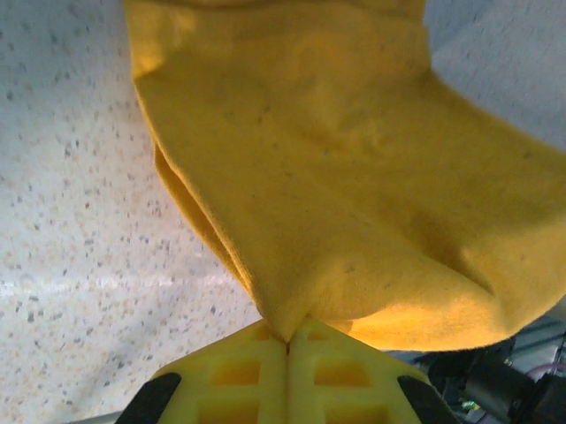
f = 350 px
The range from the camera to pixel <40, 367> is 18.4 cm.
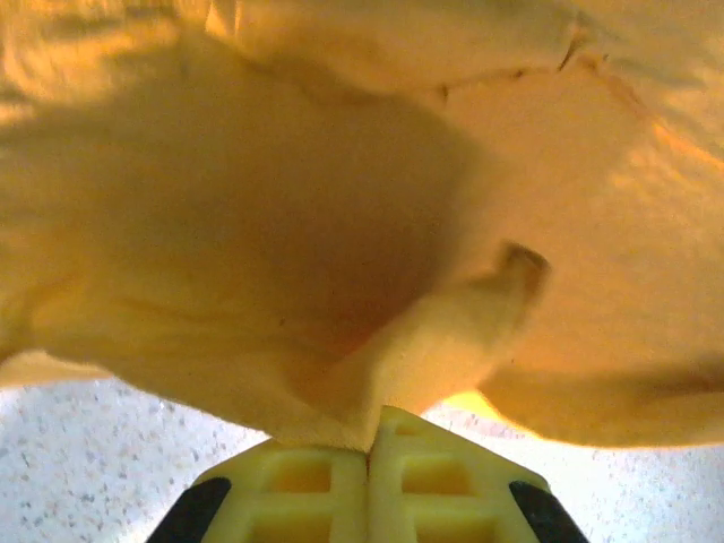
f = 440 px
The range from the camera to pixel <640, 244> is 28.1 cm.
